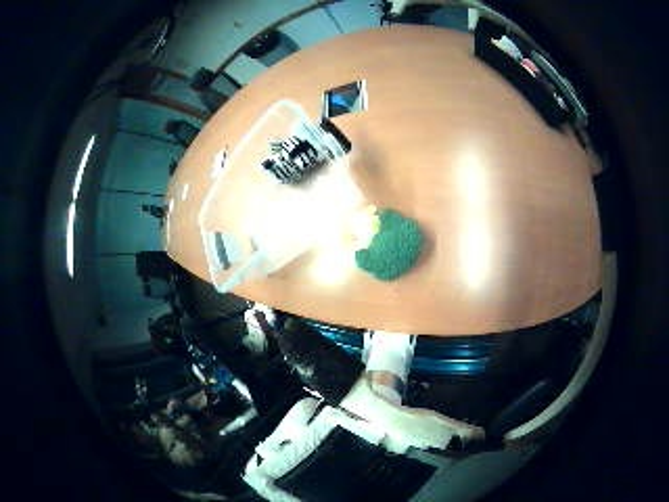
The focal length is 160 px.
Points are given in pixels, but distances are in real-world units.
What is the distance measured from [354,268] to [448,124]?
1.418 ft

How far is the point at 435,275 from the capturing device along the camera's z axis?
11.55 inches

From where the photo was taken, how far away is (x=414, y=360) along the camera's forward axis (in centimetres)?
33.9

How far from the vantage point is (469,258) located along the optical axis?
26.1 cm

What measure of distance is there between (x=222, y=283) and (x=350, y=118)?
58.1 centimetres

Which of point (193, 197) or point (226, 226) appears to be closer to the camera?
point (226, 226)

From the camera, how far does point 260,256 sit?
274 millimetres

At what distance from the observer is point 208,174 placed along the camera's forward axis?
776mm

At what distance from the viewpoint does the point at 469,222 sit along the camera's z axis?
26.0 centimetres

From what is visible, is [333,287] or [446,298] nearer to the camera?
[446,298]

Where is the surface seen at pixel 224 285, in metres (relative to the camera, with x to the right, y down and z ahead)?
(-0.261, 0.094, 0.330)

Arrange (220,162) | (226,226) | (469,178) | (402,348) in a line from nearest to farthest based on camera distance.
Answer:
(469,178) → (402,348) → (226,226) → (220,162)

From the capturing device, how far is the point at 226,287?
33.5cm

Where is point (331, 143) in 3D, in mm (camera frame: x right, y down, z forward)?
(-2, -154, 208)

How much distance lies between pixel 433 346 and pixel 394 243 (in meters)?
0.32

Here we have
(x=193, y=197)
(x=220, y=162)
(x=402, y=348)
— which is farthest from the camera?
(x=193, y=197)

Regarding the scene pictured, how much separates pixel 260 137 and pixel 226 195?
208 mm

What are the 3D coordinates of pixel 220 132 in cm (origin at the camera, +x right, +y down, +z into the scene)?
(-74.8, -76.1, 75.3)

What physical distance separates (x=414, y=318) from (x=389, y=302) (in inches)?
2.75

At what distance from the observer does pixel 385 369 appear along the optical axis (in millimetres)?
269

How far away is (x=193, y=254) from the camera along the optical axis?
862mm

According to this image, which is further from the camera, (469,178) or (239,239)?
(239,239)

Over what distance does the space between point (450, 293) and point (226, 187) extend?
632 mm
